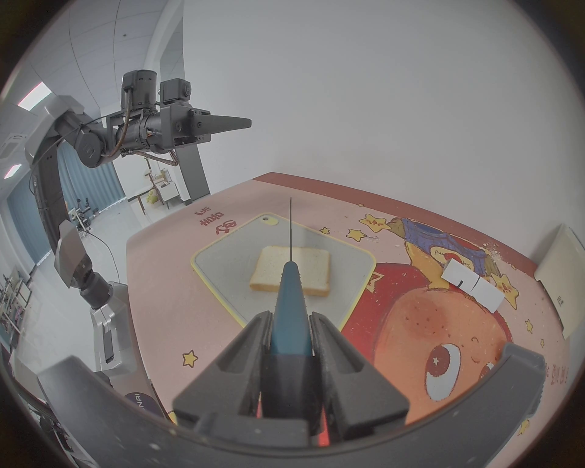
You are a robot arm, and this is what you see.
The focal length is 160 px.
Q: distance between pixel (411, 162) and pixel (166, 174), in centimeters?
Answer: They're about 306.2 cm apart.
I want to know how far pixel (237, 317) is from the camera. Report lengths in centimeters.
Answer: I'd estimate 16.8 cm.
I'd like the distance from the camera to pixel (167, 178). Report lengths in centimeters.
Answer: It's roughly 210.3 cm from the lens.
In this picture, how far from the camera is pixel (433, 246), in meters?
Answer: It's 0.240 m away.
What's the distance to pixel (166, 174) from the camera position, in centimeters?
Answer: It's about 207.7 cm away.
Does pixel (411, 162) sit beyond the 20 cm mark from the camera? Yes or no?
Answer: yes
